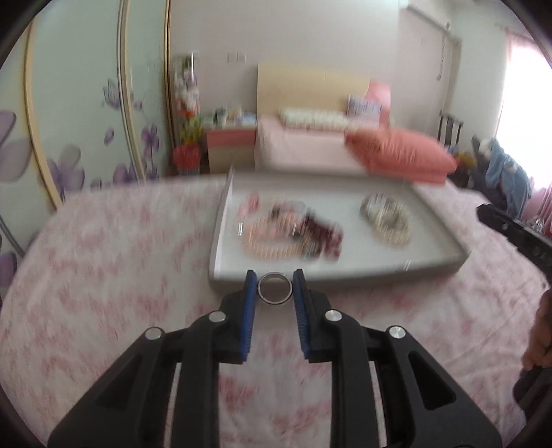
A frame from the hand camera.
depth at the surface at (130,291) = 18.1 centimetres.
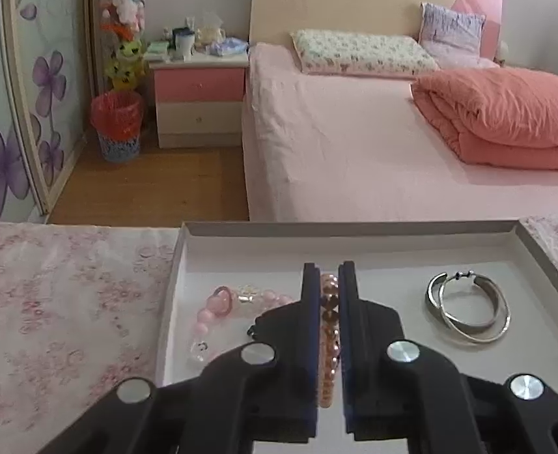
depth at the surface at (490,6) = 188.2 centimetres.
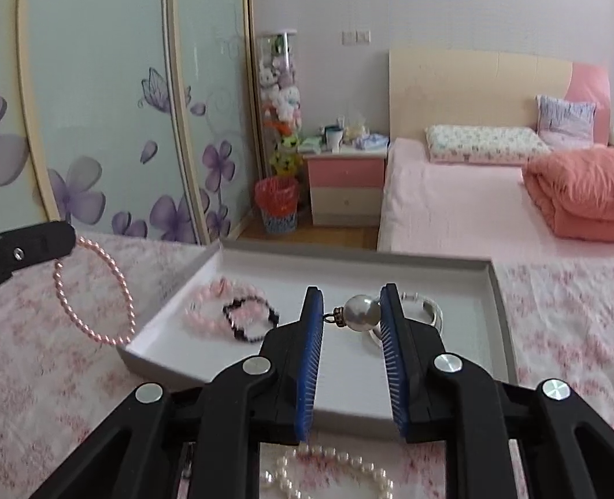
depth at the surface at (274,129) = 213.5 centimetres.
